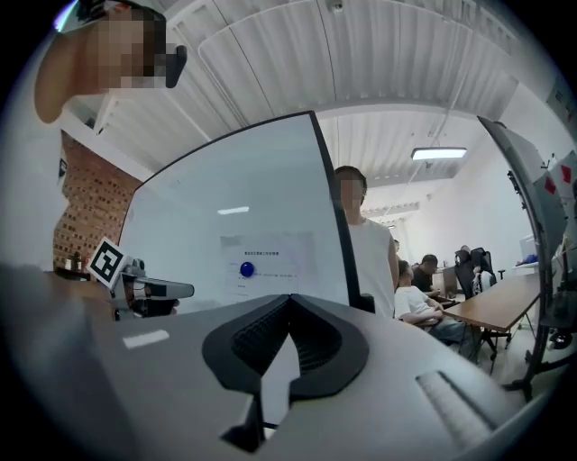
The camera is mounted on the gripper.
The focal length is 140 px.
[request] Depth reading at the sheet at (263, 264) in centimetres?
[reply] Approximately 25.0 cm.
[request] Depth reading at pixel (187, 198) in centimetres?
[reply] Approximately 37.9 cm.
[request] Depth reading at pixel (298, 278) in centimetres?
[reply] Approximately 22.7 cm.
